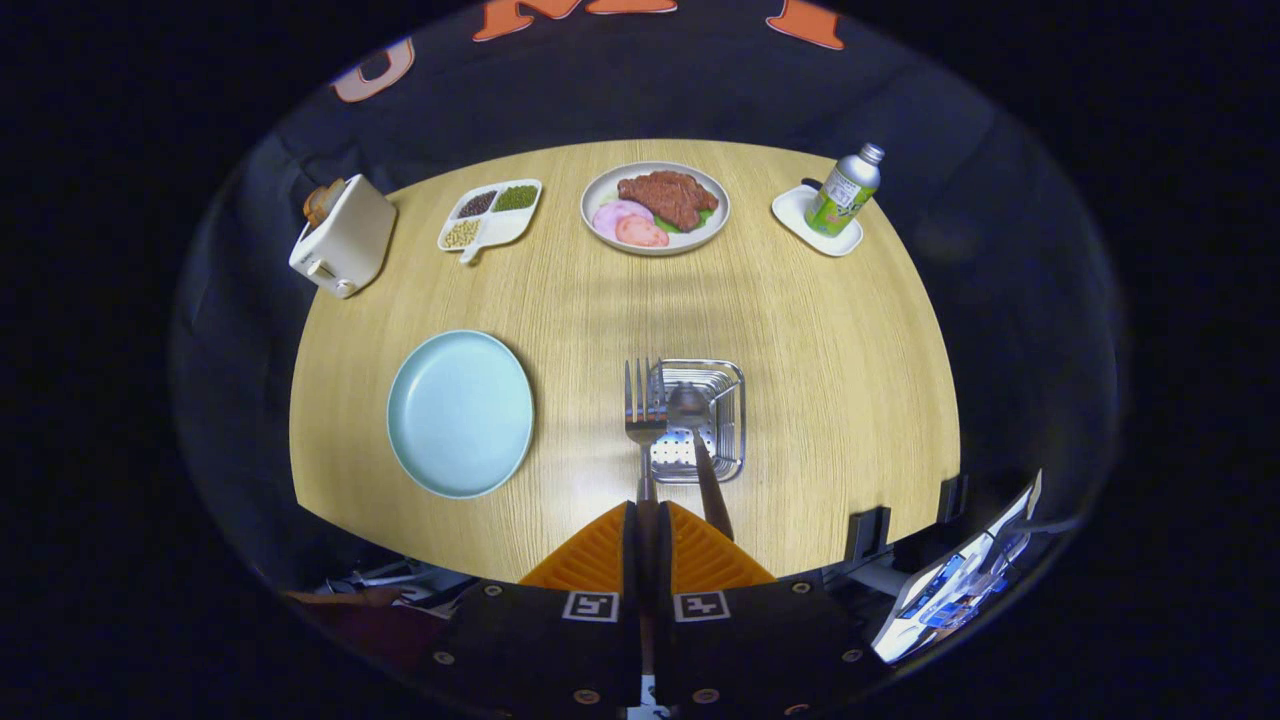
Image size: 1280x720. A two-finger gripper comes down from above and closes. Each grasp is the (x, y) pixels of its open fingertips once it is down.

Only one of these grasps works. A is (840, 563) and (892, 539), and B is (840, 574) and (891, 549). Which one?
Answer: A

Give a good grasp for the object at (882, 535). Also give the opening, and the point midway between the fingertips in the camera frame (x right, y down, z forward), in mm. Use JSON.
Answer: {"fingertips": [[836, 546], [890, 526]], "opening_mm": 86, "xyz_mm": [253, 218, 273]}

